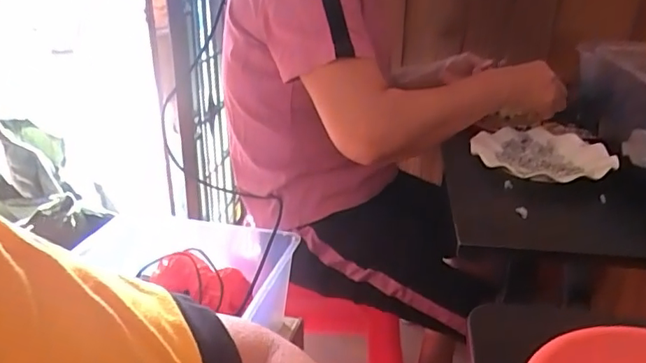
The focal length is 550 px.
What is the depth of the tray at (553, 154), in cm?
78.9
